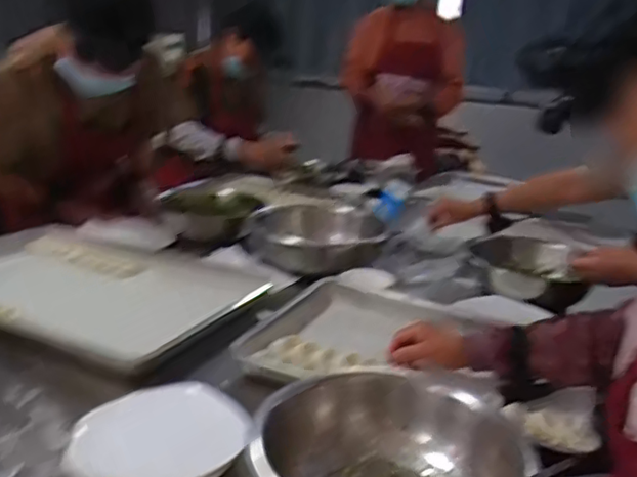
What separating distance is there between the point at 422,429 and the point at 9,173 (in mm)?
1114

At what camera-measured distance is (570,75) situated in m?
0.655

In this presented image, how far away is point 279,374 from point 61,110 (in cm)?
83.9

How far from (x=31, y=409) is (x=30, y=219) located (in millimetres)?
777

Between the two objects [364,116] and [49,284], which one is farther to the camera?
[364,116]

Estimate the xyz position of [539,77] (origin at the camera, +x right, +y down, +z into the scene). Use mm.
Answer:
(253, -185, 720)

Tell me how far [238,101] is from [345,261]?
1.279m

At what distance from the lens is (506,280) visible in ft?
4.209

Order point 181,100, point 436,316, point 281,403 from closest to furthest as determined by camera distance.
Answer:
point 281,403 → point 436,316 → point 181,100

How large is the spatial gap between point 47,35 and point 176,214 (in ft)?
1.593

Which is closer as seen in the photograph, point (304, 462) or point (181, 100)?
point (304, 462)

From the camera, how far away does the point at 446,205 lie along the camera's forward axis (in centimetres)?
164.5

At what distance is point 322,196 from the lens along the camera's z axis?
2.025m

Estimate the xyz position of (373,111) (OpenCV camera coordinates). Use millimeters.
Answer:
(194, -451, 2228)

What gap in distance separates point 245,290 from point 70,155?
21.18 inches

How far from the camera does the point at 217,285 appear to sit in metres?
1.262

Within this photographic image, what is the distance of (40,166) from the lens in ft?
4.656

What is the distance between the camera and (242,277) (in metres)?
1.263

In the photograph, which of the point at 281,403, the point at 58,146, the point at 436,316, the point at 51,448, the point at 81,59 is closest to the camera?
the point at 281,403

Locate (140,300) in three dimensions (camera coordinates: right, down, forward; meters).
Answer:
(-0.356, 0.124, 1.262)

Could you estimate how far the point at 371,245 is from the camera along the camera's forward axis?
57.88 inches

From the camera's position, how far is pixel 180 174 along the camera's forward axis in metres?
1.930

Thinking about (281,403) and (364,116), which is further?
(364,116)
